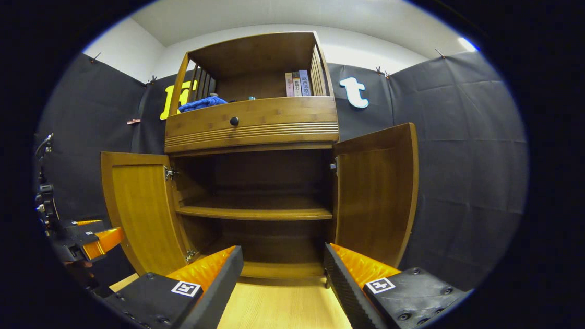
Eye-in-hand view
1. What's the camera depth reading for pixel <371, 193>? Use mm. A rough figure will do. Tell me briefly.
Close to 270 millimetres.
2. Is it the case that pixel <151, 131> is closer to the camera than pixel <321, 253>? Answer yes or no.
No.
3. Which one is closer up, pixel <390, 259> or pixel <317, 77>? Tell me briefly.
Pixel <390, 259>.
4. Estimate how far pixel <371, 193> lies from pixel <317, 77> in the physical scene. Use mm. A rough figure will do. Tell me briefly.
Estimated: 593 millimetres.
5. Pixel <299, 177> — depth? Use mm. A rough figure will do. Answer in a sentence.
The camera is 841 millimetres from pixel <299, 177>.
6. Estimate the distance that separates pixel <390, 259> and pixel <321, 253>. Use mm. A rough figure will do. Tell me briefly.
552 millimetres
